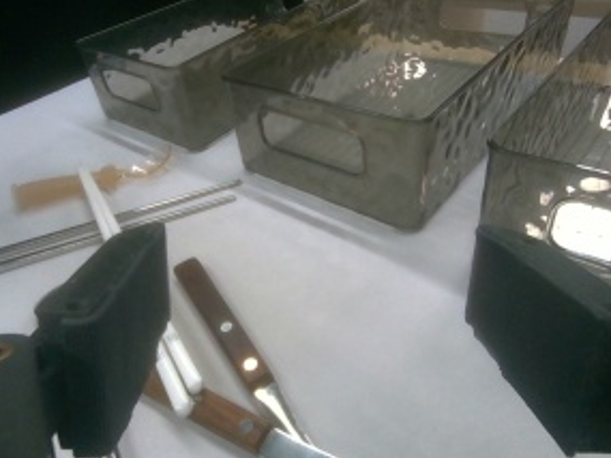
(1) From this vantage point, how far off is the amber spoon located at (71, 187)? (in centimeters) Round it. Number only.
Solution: 36
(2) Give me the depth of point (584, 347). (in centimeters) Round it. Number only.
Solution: 7
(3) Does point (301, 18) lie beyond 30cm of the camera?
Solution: yep
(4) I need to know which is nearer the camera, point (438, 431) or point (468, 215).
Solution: point (438, 431)
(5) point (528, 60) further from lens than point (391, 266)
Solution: yep
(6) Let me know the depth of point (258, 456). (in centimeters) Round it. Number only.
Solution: 19
